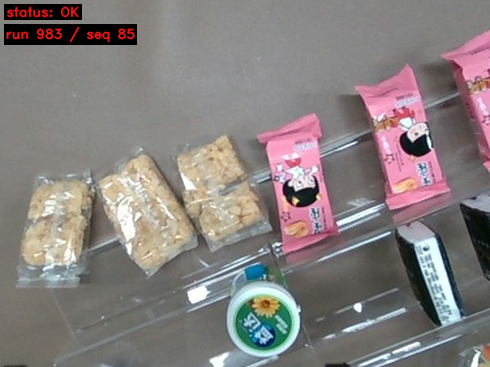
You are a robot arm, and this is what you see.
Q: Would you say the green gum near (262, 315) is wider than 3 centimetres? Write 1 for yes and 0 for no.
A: 1
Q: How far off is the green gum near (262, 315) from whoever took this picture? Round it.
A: Roughly 38 centimetres.
